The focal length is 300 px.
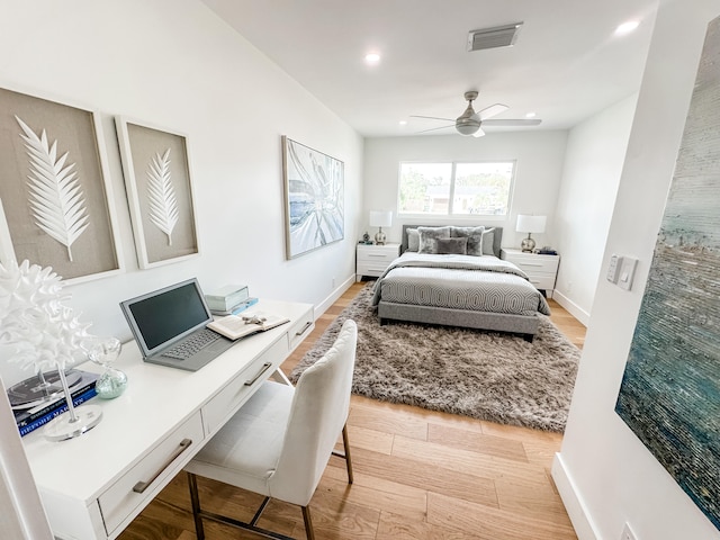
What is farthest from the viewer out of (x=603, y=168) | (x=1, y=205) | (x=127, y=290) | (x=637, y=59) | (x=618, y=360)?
(x=603, y=168)

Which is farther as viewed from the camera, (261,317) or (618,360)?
(261,317)

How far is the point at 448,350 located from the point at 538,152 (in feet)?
11.7

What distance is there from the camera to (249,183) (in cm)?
208

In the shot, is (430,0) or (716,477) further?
(430,0)

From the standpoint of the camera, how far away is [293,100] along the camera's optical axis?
8.48 ft

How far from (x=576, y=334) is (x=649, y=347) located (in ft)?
8.95

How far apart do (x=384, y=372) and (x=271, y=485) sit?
4.68 feet

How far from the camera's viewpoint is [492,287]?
2920 mm

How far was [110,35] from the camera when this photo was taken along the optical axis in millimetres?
1180

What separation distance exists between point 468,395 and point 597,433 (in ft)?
3.17

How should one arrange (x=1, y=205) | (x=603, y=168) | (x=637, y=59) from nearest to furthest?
(x=1, y=205) → (x=637, y=59) → (x=603, y=168)

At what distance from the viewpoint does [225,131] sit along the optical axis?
1815 mm

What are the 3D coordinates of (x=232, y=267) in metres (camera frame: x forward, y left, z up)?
(1.96, 0.84, 0.02)

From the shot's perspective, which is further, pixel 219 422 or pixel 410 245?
pixel 410 245

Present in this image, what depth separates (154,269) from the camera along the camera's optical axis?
141 cm

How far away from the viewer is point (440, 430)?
72.3 inches

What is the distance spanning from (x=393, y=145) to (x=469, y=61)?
2.77 metres

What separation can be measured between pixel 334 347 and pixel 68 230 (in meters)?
1.05

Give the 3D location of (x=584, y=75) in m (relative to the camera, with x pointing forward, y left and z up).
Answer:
(2.46, -1.86, 1.61)

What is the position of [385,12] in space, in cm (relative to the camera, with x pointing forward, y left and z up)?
(168, -14, 145)

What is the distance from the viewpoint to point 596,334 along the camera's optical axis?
4.10ft

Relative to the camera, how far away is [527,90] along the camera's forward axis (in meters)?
2.79
